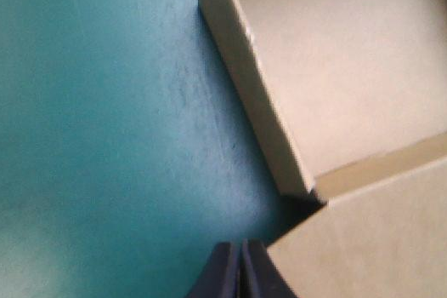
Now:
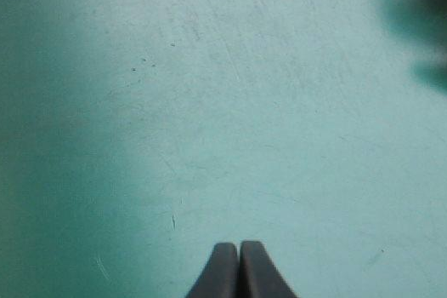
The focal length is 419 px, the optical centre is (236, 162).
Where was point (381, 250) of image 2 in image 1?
out of view
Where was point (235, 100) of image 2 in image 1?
[215, 189]
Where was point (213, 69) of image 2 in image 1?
[197, 147]
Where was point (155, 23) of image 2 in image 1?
[139, 80]
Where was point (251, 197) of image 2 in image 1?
out of view
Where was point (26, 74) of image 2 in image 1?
[1, 142]
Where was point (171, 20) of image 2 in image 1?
[158, 77]
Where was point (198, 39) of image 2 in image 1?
[185, 106]
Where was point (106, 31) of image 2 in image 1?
[86, 90]
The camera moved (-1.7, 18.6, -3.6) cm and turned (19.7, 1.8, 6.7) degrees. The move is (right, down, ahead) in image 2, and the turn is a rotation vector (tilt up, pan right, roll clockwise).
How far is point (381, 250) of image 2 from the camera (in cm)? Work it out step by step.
In image 1: out of view, so can't triangulate
Estimated depth ≈ 29.4 cm
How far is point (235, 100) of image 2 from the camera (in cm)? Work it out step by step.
In image 1: (215, 189)
Lens distortion: small
Corrected for the turn = (215, 189) rotated by (-19.7, -1.8, -6.7) degrees = (212, 347)
Shift in y = 347 - 100 = 247 px
Pixels from centre = 347 - 162 = 185 px
Depth = (focal length * move down - pixels from centre * move ahead) / shift = (419 * 18.6 - 185 * (-3.6)) / 247 = (7793.4 - (-666)) / 247 = 8459.4 / 247 = 34.2 cm
